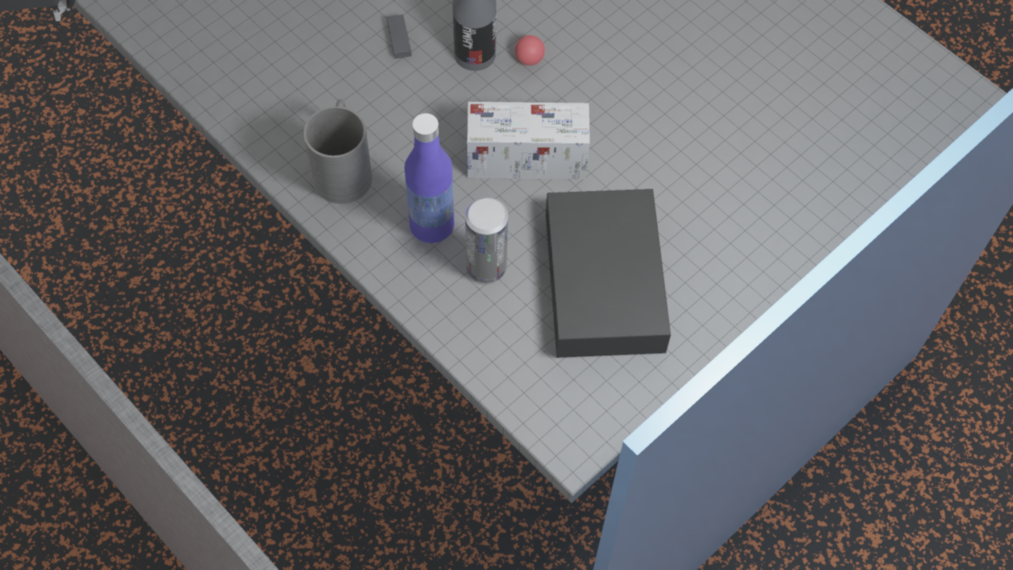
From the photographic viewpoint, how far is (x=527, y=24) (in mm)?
2023

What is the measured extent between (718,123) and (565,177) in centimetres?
23.6

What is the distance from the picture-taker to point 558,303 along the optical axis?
1.75 metres

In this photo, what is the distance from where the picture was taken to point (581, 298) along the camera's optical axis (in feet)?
5.74

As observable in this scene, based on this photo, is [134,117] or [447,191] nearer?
[447,191]

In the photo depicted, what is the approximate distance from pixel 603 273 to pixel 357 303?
969 mm

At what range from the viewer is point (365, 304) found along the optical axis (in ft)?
8.67

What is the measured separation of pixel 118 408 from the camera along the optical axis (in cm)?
145.4

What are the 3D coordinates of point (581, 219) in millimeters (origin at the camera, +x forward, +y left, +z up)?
(1804, -97, 85)

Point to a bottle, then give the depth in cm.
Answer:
(429, 184), 172.1 cm

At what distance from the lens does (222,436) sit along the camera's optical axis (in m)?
2.51

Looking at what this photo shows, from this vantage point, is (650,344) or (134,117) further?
(134,117)

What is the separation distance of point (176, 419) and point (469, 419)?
1.741 feet

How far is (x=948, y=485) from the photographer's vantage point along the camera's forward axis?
2.49 meters

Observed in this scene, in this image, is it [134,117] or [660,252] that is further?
[134,117]

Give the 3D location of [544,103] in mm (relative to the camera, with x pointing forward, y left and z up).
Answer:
(1848, -50, 241)

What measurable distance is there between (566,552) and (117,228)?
3.536ft

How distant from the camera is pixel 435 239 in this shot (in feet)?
6.03
